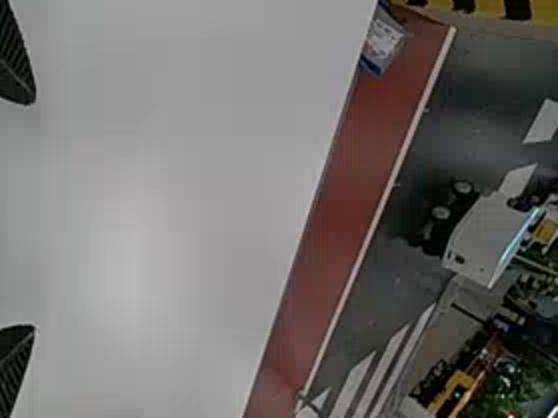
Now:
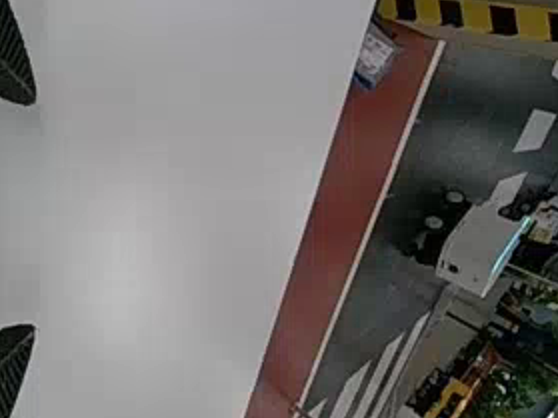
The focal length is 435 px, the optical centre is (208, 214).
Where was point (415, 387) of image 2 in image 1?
[419, 378]
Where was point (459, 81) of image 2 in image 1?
[469, 69]
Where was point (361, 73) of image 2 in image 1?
[369, 58]
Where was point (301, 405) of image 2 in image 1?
[304, 393]
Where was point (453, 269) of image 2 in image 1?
[459, 259]
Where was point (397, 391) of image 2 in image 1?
[401, 382]
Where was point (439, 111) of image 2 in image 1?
[447, 99]
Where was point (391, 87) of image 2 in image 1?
[399, 73]
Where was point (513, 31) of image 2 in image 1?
[526, 16]
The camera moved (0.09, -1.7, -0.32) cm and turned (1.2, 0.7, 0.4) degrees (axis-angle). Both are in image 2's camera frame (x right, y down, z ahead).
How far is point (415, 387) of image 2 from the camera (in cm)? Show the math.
Match in image 1: (419, 378)
Lens distortion: small
Without the rotation = (419, 378) rotated by (-1.2, -0.7, -0.4) degrees = (415, 386)
Disparity in y = 386 − 387 = -1 px, too small to triangulate
Depth ≈ 720.2 cm
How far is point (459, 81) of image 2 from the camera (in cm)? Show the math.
Match in image 1: (469, 69)
Lens distortion: small
Without the rotation = (469, 69) rotated by (-1.2, -0.7, -0.4) degrees = (459, 78)
Disparity in y = 78 − 81 = -3 px, too small to triangulate
Depth ≈ 302.9 cm
